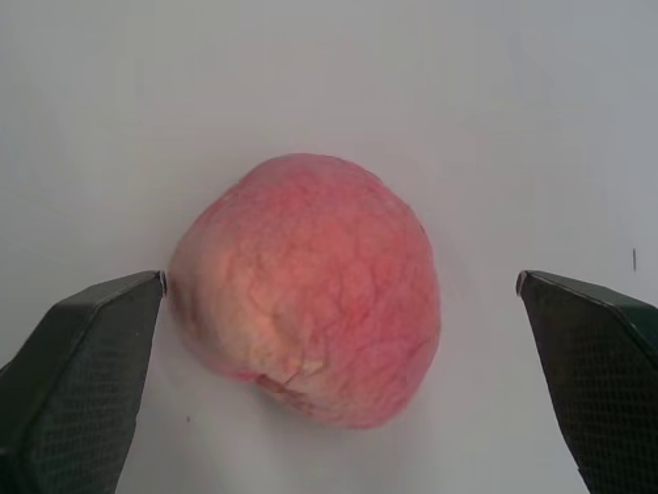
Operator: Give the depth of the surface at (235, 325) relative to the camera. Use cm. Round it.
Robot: 9 cm
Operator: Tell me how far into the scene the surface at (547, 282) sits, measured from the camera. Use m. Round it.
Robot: 0.09 m
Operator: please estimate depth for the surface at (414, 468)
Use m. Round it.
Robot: 0.13 m
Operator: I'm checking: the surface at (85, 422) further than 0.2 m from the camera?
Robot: No
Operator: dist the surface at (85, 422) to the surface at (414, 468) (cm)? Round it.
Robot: 9 cm
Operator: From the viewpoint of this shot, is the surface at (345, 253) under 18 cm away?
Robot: Yes
